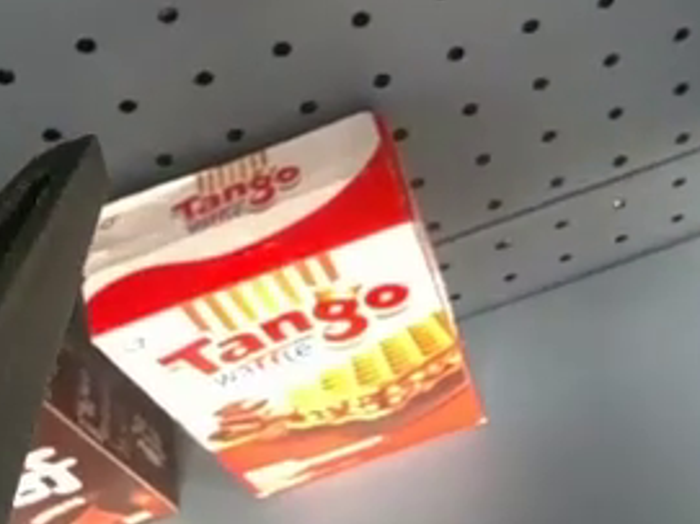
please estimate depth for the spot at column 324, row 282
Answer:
250 millimetres
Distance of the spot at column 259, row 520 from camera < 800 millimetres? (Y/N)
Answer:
Y
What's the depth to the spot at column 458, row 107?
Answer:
281 millimetres
